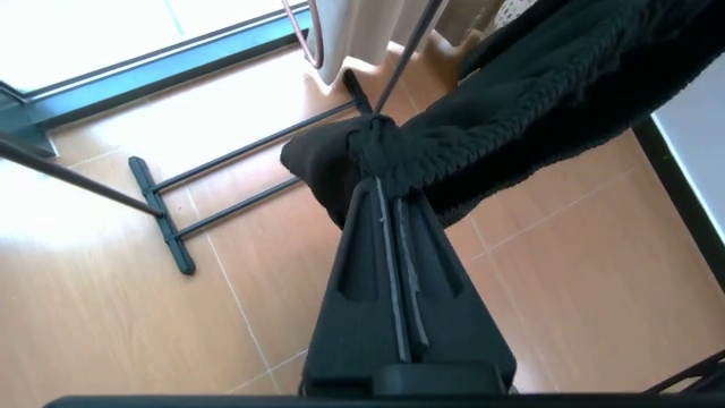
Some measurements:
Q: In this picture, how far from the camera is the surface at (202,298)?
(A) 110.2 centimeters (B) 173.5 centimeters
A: (A)
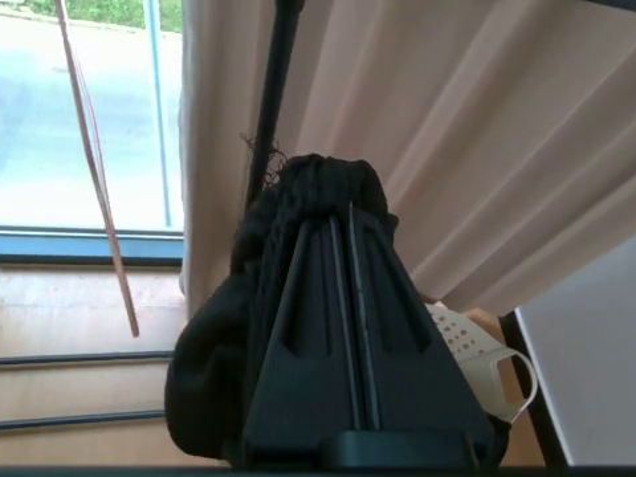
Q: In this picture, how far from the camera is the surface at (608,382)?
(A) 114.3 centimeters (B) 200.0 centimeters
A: (A)
